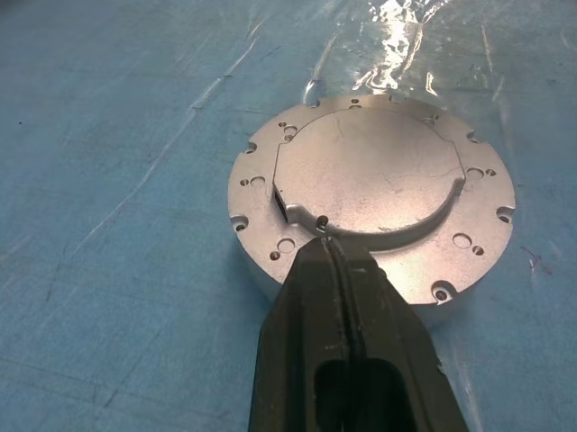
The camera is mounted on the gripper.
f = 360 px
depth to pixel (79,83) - 9.4 inches.
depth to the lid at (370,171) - 4.8 inches.
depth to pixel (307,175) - 4.8 inches.
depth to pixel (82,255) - 6.1 inches.
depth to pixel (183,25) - 11.1 inches.
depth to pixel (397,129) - 5.2 inches.
